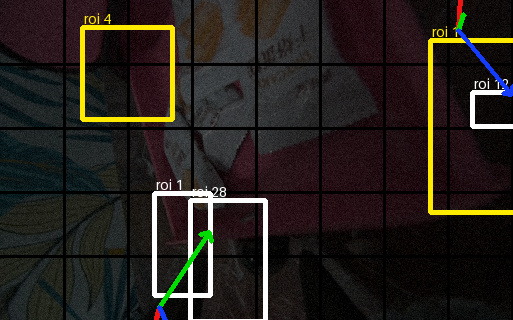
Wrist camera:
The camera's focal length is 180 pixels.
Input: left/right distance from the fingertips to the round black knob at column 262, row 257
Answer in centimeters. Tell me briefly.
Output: Close to 0.5 centimeters right.
